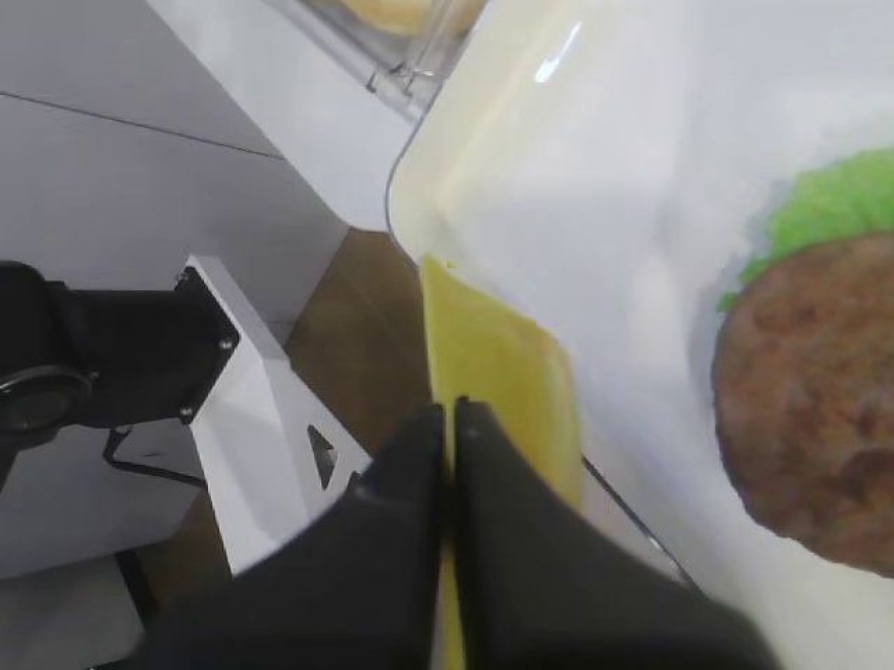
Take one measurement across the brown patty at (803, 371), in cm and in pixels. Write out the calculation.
Physical size: about 7.8 cm
Edge pixels: (803, 251), (803, 542)
Apparent size = 542 - 251 = 291 px
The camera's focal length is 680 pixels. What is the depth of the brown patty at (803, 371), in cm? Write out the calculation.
Distance from the camera = focal length * physical size / apparent size = 680 * 7.8 / 291 = 18.2 cm
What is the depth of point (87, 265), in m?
1.163
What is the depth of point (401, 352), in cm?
142.0
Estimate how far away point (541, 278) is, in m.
0.281
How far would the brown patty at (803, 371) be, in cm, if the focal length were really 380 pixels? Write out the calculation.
Distance from the camera = focal length * physical size / apparent size = 380 * 7.8 / 291 = 10.2 cm
